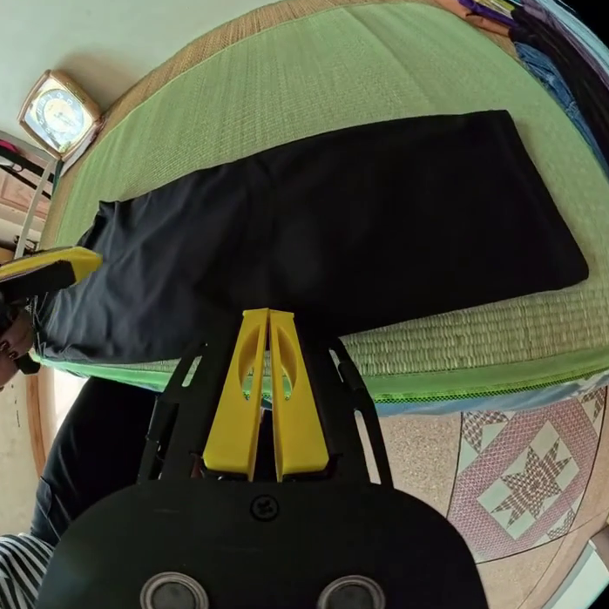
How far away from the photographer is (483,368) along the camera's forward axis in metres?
0.125

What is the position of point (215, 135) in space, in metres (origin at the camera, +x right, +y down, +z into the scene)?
(-0.110, -0.230, 0.270)

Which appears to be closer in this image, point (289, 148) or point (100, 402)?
point (289, 148)

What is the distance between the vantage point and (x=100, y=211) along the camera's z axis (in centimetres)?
31.5

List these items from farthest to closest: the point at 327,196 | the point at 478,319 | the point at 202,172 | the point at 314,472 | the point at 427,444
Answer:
the point at 427,444
the point at 202,172
the point at 327,196
the point at 478,319
the point at 314,472

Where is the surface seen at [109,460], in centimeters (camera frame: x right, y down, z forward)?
(-28.5, 23.5, 24.1)

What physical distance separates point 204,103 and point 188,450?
0.469 meters

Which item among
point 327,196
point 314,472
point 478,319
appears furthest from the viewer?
point 327,196

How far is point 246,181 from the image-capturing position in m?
0.218

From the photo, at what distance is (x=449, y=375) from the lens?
135 mm

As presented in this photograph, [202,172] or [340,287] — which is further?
[202,172]

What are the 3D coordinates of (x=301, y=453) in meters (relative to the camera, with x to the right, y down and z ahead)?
(0.000, 0.041, 0.060)

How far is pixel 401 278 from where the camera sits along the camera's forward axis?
0.157m

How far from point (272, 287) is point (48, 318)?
52.4 cm

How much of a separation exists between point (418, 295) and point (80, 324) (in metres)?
0.450

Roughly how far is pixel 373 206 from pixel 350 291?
2.60 inches

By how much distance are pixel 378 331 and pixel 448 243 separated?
7.7cm

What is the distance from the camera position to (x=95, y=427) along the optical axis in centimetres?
25.4

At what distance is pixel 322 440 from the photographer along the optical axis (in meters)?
0.064

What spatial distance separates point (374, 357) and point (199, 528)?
14.0 cm

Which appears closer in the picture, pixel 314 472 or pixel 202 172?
pixel 314 472

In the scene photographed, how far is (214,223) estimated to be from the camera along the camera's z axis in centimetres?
22.1

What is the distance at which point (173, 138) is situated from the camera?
30.9cm
